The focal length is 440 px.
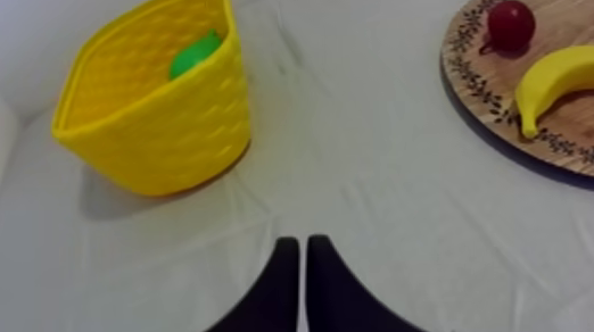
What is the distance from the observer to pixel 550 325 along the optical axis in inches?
8.85

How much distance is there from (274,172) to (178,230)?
10.4cm

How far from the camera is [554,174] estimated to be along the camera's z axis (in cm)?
29.2

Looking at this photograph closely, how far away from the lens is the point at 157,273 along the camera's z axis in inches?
14.37

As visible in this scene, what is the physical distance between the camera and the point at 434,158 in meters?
0.346

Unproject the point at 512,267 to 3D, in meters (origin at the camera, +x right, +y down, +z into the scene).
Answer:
(0.143, 0.067, 0.261)

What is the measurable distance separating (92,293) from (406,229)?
290mm

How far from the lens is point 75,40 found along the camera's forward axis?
0.621m

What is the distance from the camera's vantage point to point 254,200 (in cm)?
38.3

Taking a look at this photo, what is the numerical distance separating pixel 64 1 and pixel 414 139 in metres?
0.558

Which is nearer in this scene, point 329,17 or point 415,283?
point 415,283

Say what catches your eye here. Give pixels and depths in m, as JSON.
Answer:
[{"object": "yellow basket", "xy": [158, 116], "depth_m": 0.334}]

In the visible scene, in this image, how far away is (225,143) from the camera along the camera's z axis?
39.1 cm

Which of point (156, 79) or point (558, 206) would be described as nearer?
point (558, 206)

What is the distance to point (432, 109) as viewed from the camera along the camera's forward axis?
381 mm

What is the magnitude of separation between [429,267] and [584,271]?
0.109 m

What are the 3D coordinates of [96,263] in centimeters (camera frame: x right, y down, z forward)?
(-20.0, 9.6, 39.7)
